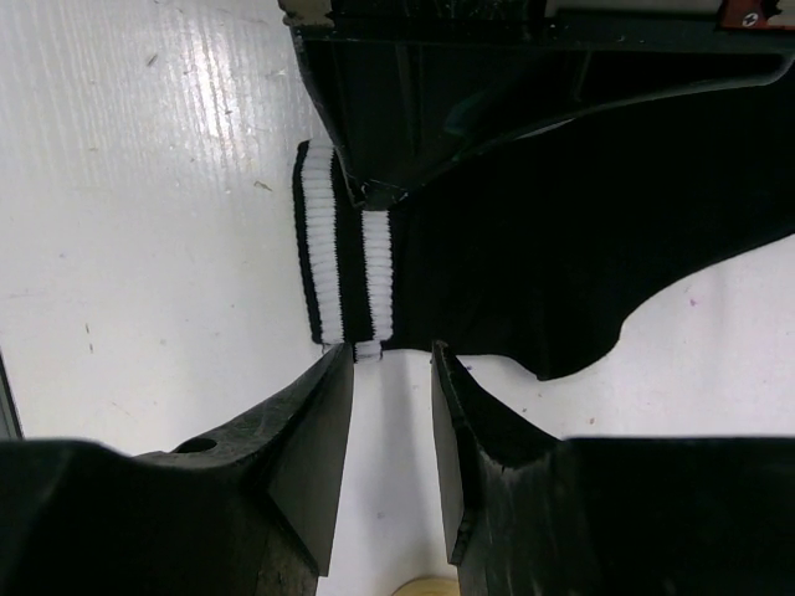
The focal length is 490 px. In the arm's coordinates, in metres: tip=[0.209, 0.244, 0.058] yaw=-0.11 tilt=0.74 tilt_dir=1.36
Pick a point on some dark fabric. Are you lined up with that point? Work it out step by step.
Dark fabric: pixel (526, 255)
Where the gripper would land if it went straight down: (388, 344)
Offset right in the image ≈ 0.056 m
Offset up in the image ≈ 0.027 m
Image right, in the arm's axes = (cos(yaw), sin(yaw)) = (cos(-0.11), sin(-0.11)) = (0.994, -0.110)
Image up, in the arm's axes = (-sin(yaw), cos(yaw)) = (0.110, 0.994)
Move = offset right · image right + offset up · image up = 0.056 · (0.994, -0.110) + 0.027 · (0.110, 0.994) = (0.059, 0.021) m
Target = tip + move = (0.209, 0.244) + (0.059, 0.021) = (0.268, 0.265) m
Length of the move = √(0.059² + 0.021²) = 0.063 m
Lined up (within 0.02 m)? 0.063 ≥ 0.02, so no
